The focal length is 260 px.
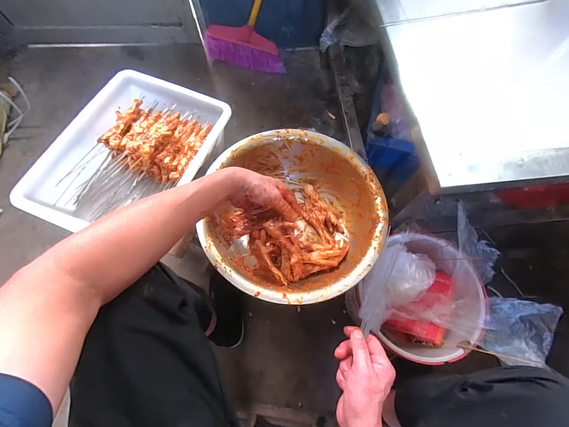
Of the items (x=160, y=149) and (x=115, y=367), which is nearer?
(x=115, y=367)

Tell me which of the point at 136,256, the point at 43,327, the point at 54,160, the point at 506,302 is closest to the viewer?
the point at 43,327

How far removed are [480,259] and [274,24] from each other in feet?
3.329

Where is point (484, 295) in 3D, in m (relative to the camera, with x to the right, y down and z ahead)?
(0.386, 0.157, 0.503)

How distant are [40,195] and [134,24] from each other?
91.0 cm

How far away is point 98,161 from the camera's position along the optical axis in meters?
0.569

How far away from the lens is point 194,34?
1.052 meters

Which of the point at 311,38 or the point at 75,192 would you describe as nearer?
the point at 75,192

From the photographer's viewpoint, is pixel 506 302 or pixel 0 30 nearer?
pixel 506 302

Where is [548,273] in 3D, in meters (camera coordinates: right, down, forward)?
(0.758, 0.171, 0.750)

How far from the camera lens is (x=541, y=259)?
76.4 centimetres

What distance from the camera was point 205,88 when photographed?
102.1 cm

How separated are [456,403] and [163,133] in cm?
66.4

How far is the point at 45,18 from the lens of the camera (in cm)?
104.1

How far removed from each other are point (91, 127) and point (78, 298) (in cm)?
48.5

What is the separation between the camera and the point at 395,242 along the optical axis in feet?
1.796

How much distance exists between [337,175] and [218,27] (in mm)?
789

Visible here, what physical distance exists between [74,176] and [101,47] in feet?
2.986

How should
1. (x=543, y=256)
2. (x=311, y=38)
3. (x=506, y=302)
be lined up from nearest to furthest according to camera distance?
(x=506, y=302)
(x=543, y=256)
(x=311, y=38)

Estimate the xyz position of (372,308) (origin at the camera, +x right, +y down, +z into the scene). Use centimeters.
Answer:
(15.3, 16.5, 45.2)

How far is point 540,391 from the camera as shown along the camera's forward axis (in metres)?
0.282

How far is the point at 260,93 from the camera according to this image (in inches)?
39.57

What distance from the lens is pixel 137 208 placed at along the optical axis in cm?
28.4
